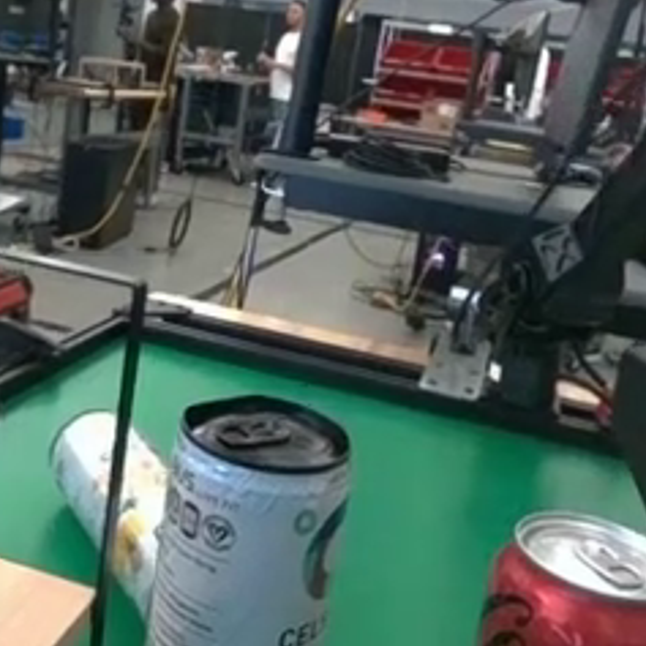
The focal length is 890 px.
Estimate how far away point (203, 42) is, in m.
5.269
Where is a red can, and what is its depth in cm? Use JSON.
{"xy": [587, 628], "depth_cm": 26.3}
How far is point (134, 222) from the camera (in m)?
4.979
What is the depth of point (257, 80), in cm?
511.8
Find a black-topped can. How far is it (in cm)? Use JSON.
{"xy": [260, 456], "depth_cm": 25.9}
